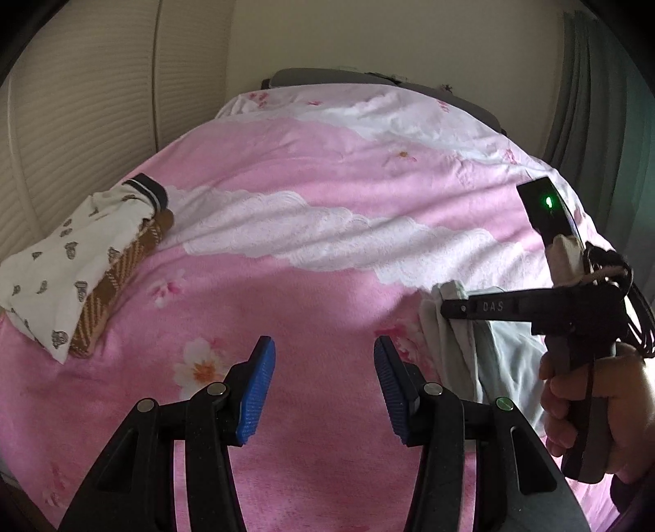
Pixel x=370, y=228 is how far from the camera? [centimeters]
32.1 centimeters
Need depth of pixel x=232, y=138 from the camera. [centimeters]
45.9 centimeters
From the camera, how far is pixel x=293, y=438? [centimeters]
15.1 centimeters
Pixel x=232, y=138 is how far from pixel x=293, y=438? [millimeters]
545 millimeters
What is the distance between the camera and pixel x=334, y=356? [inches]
8.0 inches
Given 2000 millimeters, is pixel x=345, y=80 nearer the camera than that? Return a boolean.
true
